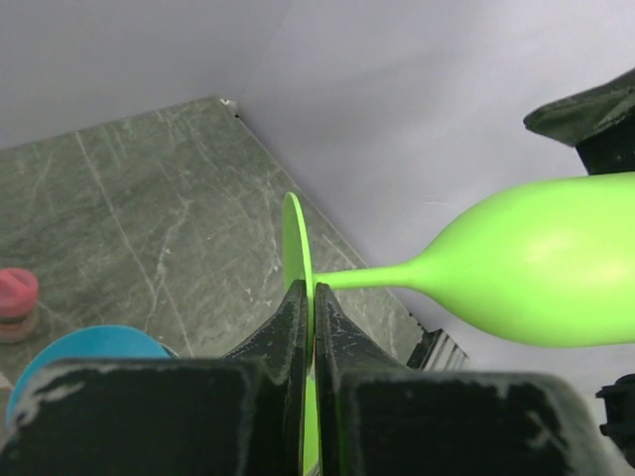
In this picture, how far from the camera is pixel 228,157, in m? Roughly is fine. 0.79
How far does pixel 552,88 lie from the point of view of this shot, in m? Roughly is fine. 0.58
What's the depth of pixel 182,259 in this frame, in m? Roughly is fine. 0.63
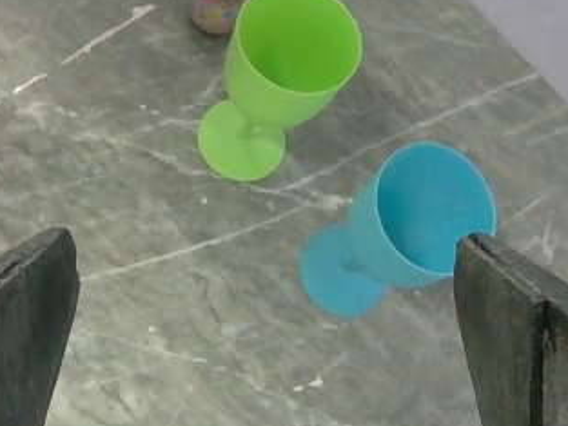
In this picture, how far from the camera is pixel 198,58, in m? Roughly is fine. 0.61
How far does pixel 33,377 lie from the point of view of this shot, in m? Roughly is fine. 0.13
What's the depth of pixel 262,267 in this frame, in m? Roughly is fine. 0.57
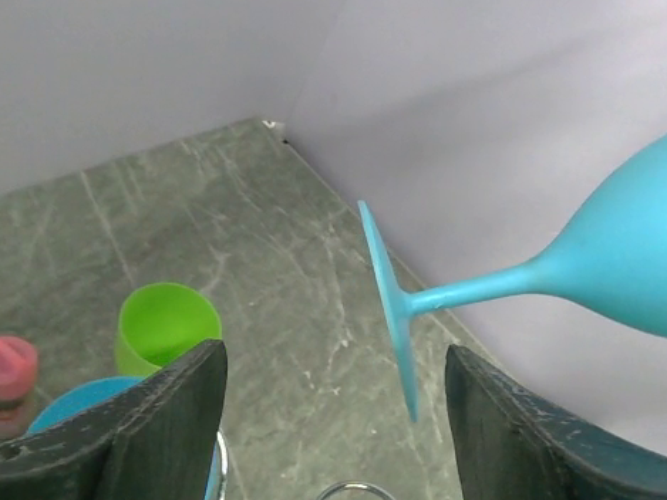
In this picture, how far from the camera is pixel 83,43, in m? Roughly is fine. 0.58
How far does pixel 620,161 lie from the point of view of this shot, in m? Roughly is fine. 0.67
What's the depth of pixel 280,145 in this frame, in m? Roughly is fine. 0.93
